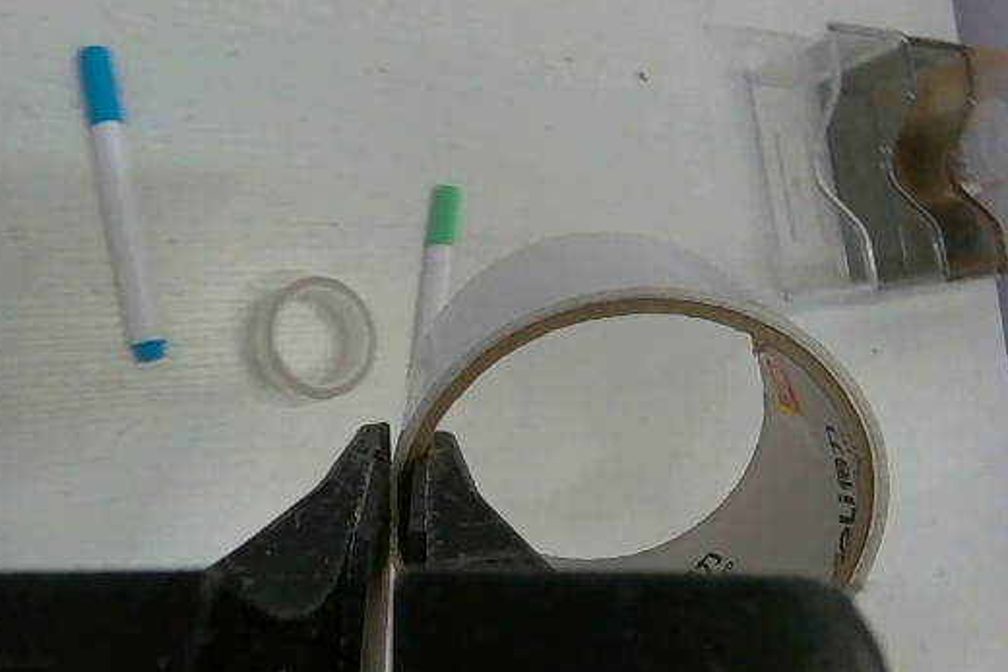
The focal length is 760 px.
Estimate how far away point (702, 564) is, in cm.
16.6
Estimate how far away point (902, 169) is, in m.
0.57
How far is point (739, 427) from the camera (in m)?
0.46
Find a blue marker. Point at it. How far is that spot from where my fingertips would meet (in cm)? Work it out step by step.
Where the fingertips would meet: at (409, 447), depth ≈ 14.9 cm
Blue marker: at (105, 113), depth ≈ 29.0 cm
Ahead = object depth − fingertip depth = 29.0 − 14.9 = 14.1 cm
Right of the fingertips ≈ -12.2 cm
Down from the fingertips ≈ -11.2 cm
Distance = √(ahead² + right² + down²) = √(14.1² + (-12.2)² + (-11.2)²) = 21.8 cm
